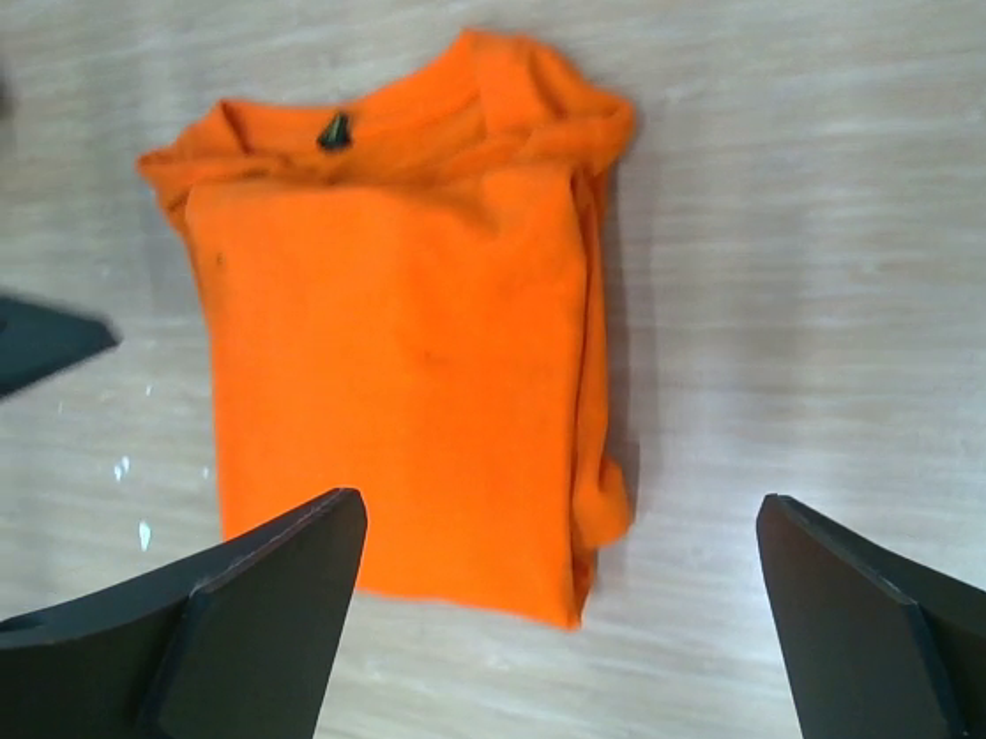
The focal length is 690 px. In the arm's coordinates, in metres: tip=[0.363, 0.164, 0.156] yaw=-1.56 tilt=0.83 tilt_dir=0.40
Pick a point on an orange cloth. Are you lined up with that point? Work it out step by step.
Orange cloth: pixel (401, 296)
Spot straight below the gripper: (698, 429)
Error right in the image ≈ -0.116 m
Error up in the image ≈ 0.053 m
Image right, in the arm's axes = (cos(yaw), sin(yaw)) = (cos(-1.56), sin(-1.56)) = (0.011, -1.000)
Image up, in the arm's axes = (-sin(yaw), cos(yaw)) = (1.000, 0.011)
Move = error right × image right + error up × image up = -0.116 × (0.011, -1.000) + 0.053 × (1.000, 0.011) = (0.052, 0.117) m
Target = tip + move = (0.363, 0.164) + (0.052, 0.117) = (0.415, 0.281) m
Length of the move = √(0.052² + 0.117²) = 0.128 m
Lined up (within 0.02 m)? 0.128 ≥ 0.02, so no
